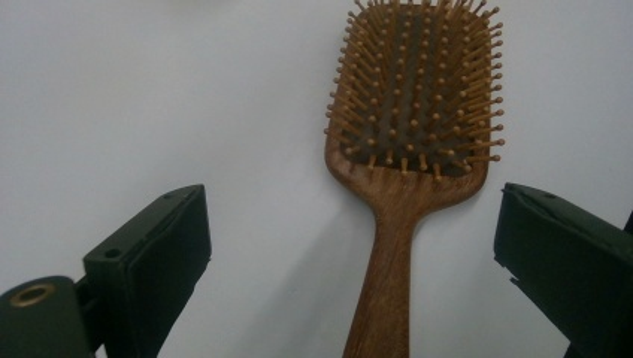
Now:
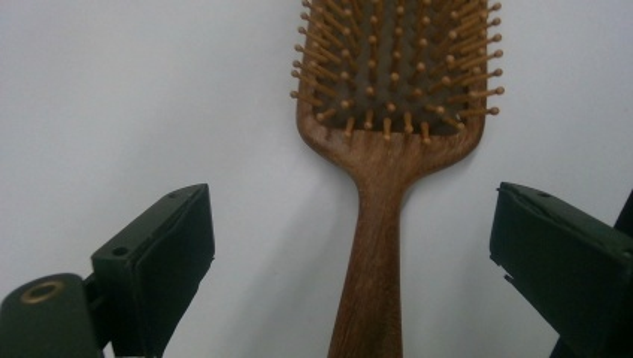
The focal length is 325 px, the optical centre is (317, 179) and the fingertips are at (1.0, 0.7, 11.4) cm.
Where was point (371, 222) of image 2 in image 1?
[386, 246]
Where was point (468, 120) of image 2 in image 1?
[473, 165]
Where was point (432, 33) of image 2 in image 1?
[445, 92]
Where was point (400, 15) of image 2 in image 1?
[420, 75]
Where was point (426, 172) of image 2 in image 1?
[436, 207]
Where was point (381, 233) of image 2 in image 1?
[394, 257]
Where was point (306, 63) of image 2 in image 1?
[338, 107]
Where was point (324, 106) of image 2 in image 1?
[351, 143]
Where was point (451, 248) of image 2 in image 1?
[457, 278]
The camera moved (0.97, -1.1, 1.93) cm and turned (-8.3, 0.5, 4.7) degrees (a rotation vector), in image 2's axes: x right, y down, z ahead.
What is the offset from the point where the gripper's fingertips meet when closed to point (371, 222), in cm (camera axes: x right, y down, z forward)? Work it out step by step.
Same point in image 1: (386, 246)
Lens distortion: small
Without the rotation = (386, 246) rotated by (8.3, -0.5, -4.7) degrees = (385, 192)
Parallax in y = 192 - 222 = -30 px
Pixels from centre = 192 - 179 = 13 px
Depth = (focal length * move down - pixels from centre * move ahead) / parallax = (325 * (-1.1) - 13 * 1.93) / (-30) = (-357.5 - 25.09) / (-30) = -382.59 / (-30) = 12.8 cm
Right of the camera = (x - centre x) * depth / focal length = (371 - 317) * 12.8 / 325 = 2.1 cm
Down from the camera = (y - centre y) * depth / focal length = (222 - 179) * 12.8 / 325 = 1.7 cm
From the fingertips = (right, down, depth) - fingertips = (2.1, 1.7, 12.8) - (1.0, 0.7, 11.4) = (1.1, 1.0, 1.4) cm
Between the fingers? maybe
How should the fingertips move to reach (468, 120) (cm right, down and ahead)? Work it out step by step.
Same point in image 1: (473, 165)
Lens distortion: small
Without the rotation = (473, 165) rotated by (8.3, -0.5, -4.7) degrees = (469, 104)
Parallax in y = 104 - 120 = -16 px
Pixels from centre = 104 - 179 = -75 px
Depth = (focal length * move down - pixels from centre * move ahead) / parallax = (325 * (-1.1) - (-75) * 1.93) / (-16) = (-357.5 - (-144.75)) / (-16) = -212.75 / (-16) = 13.3 cm
Right of the camera = (x - centre x) * depth / focal length = (468 - 317) * 13.3 / 325 = 6.2 cm
Down from the camera = (y - centre y) * depth / focal length = (120 - 179) * 13.3 / 325 = -2.4 cm
From the fingertips = (right, down, depth) - fingertips = (6.2, -2.4, 13.3) - (1.0, 0.7, 11.4) = (5.2, -3.1, 1.9) cm
Between the fingers? no
